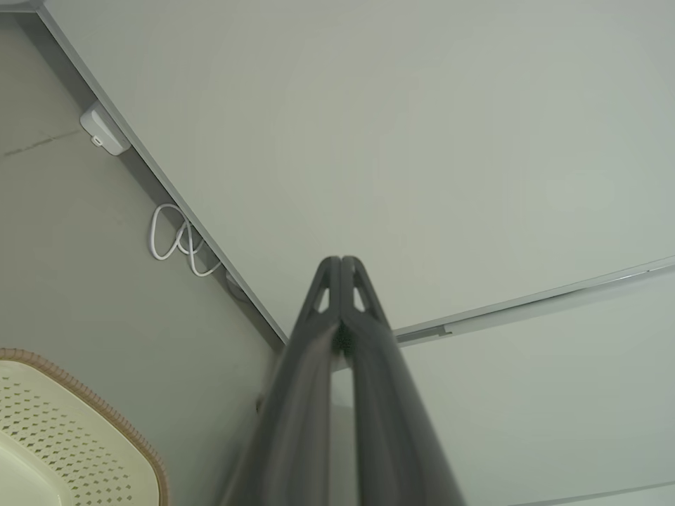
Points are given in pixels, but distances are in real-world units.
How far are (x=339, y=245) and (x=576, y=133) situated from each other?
514 mm

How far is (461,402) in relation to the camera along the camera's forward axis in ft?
3.544

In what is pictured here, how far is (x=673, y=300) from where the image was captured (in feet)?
2.590

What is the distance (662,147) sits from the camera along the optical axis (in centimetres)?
60.0

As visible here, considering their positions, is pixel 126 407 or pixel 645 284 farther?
pixel 645 284

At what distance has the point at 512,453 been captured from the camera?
122.8 cm

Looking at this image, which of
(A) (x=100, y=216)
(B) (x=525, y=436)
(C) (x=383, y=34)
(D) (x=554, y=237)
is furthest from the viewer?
(B) (x=525, y=436)

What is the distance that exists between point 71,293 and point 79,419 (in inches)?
9.40

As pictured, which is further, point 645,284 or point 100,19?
point 645,284

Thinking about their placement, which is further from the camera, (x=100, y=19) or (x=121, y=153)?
(x=121, y=153)

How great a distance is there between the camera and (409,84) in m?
0.584

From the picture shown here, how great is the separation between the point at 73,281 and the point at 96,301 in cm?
5.0

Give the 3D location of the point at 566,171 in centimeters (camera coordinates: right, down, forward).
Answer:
(44.8, -16.0, 64.3)

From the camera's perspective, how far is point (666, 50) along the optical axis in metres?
0.512

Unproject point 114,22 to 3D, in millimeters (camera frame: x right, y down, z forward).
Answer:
(-379, -391, 566)

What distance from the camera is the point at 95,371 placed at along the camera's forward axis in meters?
0.550

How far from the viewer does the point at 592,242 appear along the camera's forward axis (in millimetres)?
725

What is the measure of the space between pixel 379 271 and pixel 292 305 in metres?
0.250

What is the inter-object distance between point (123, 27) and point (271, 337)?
81.2 centimetres

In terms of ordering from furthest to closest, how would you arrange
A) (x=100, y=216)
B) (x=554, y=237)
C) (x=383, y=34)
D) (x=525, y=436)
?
1. (x=525, y=436)
2. (x=554, y=237)
3. (x=100, y=216)
4. (x=383, y=34)

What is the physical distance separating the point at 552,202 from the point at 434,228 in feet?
0.798

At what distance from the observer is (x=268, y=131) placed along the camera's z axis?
0.650 meters

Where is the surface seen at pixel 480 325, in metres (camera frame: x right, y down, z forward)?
(0.378, 0.191, 0.893)
